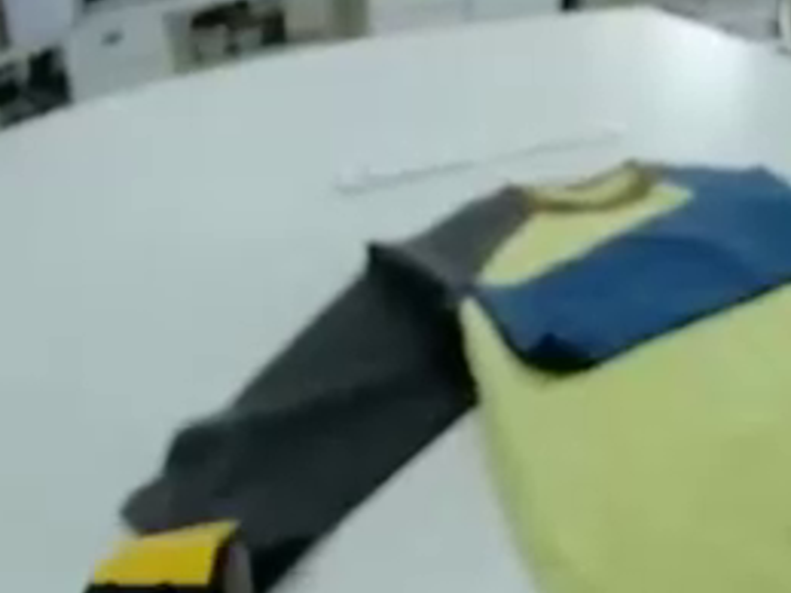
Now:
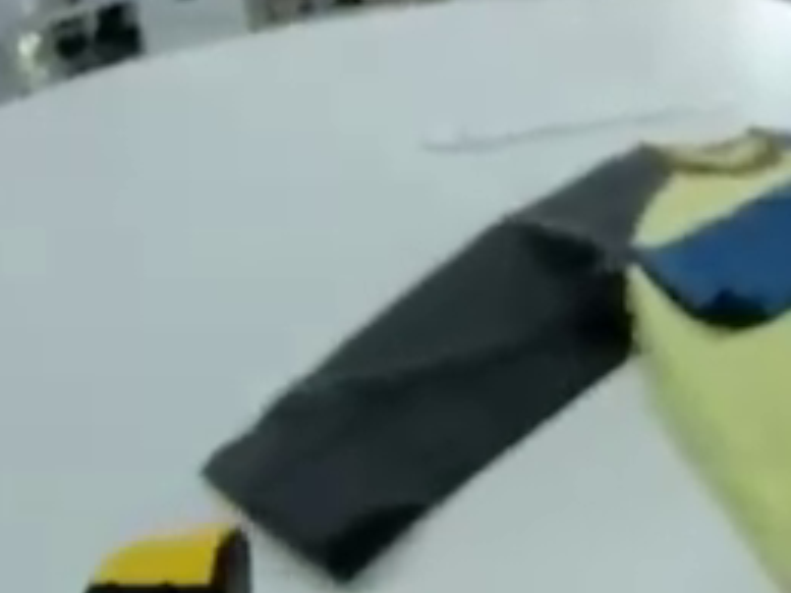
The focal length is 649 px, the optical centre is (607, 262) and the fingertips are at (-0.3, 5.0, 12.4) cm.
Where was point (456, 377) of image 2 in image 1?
[333, 414]
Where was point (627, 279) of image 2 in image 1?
[463, 325]
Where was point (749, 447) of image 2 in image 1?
[560, 499]
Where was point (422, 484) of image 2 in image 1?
[306, 519]
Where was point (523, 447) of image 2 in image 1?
[394, 484]
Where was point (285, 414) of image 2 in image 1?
[180, 458]
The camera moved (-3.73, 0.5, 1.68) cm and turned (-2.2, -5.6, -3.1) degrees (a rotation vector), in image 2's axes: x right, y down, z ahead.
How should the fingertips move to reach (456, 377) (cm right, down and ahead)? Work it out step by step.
Match in image 1: (333, 414)
Lens distortion: too large to triangulate
Depth: about 29.8 cm
Right of the camera: about -7.2 cm
Down from the camera: about 5.5 cm
From the fingertips = (right, down, depth) - fingertips = (-7.2, 5.5, 29.8) - (-0.3, 5.0, 12.4) = (-6.9, 0.5, 17.4) cm
Would the fingertips close on that exact spot? no
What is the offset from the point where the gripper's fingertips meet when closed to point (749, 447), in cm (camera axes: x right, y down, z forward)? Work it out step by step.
Match in image 1: (560, 499)
Lens distortion: too large to triangulate
Depth: about 27.6 cm
Right of the camera: about 6.3 cm
Down from the camera: about 8.3 cm
From the fingertips = (right, down, depth) - fingertips = (6.3, 8.3, 27.6) - (-0.3, 5.0, 12.4) = (6.6, 3.3, 15.2) cm
Would the fingertips close on that exact spot? no
